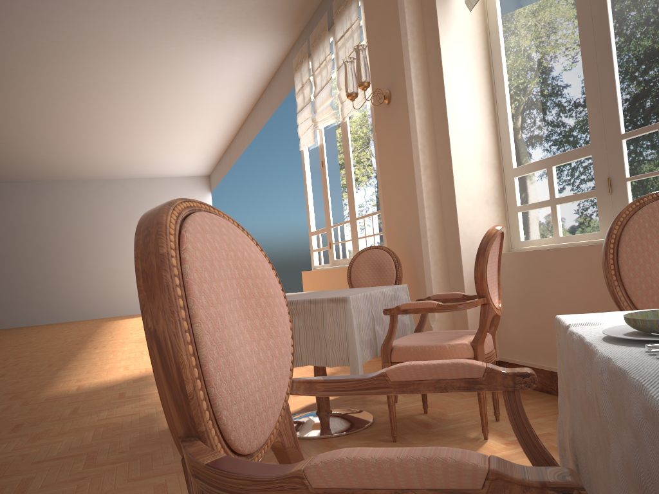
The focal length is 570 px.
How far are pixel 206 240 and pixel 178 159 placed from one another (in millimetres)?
14713

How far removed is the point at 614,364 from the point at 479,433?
2.13 metres

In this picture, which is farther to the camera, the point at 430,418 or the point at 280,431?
the point at 430,418

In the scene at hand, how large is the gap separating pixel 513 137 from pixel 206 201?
48.7 feet

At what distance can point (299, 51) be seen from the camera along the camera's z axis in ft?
24.2

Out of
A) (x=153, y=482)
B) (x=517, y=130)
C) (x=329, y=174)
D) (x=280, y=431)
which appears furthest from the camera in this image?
(x=329, y=174)

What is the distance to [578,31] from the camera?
2.93 metres

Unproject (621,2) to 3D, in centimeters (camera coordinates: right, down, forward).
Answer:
(137, -118, 268)

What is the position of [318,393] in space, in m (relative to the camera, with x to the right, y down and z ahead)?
(-0.02, 0.25, 1.02)

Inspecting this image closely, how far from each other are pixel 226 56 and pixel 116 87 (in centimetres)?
210

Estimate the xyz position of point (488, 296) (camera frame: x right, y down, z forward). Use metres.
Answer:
(0.68, 0.18, 2.45)

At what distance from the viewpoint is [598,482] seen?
0.75m

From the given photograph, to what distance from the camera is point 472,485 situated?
51cm

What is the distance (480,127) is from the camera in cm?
361

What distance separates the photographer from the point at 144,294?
681mm

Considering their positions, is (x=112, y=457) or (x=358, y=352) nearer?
(x=358, y=352)

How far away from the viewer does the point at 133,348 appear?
297 inches

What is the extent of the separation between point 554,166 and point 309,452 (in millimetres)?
2028

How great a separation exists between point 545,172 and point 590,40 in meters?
0.73

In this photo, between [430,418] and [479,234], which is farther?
[479,234]

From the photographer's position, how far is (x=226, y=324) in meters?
0.76

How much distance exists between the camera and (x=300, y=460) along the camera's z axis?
969 millimetres

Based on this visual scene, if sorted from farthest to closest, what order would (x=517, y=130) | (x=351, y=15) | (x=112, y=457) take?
(x=351, y=15) > (x=517, y=130) > (x=112, y=457)
